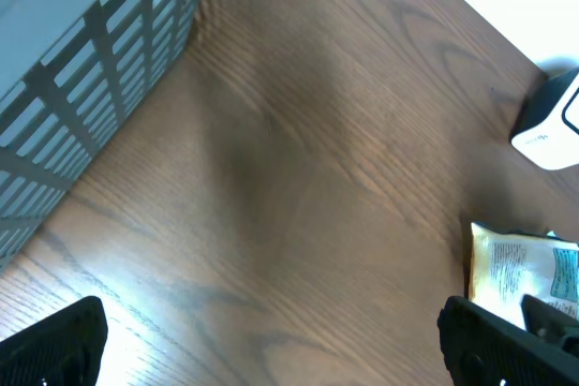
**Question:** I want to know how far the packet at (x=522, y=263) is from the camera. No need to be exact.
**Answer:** about 42 centimetres

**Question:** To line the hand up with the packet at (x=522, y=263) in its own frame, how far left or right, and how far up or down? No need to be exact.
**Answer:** right 31 centimetres; down 19 centimetres

